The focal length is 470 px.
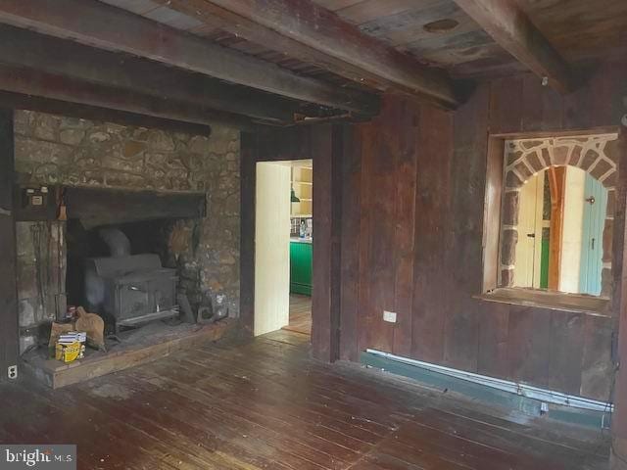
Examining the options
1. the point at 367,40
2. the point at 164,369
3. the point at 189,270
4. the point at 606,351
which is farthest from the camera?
the point at 189,270

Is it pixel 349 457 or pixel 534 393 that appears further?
pixel 534 393

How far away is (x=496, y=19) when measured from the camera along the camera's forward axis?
1716 mm

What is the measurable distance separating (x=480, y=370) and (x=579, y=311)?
2.52ft

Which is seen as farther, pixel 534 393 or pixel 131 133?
pixel 131 133

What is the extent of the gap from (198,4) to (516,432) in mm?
2803

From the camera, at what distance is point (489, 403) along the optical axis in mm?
3197

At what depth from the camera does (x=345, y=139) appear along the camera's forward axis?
12.7 ft

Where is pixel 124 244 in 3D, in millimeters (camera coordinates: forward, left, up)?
(4211, 1682, -83)

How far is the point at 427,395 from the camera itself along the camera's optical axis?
3348mm

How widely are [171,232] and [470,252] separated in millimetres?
2953

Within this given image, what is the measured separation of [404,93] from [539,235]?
2364 millimetres

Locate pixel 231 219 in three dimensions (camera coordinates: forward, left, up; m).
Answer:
(4.61, 0.80, 0.15)

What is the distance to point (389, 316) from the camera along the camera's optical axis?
3.70 metres

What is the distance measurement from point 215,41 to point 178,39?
227 millimetres

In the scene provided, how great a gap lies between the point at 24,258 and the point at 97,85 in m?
1.45

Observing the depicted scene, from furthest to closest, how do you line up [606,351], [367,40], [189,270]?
[189,270] > [606,351] > [367,40]

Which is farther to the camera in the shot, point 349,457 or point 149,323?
point 149,323

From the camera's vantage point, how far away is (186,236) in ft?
15.5

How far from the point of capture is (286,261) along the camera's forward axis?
16.1ft

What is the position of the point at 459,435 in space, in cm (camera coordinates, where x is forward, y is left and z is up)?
(277, -86, -117)

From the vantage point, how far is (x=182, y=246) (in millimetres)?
4762

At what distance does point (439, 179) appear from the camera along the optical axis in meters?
3.37
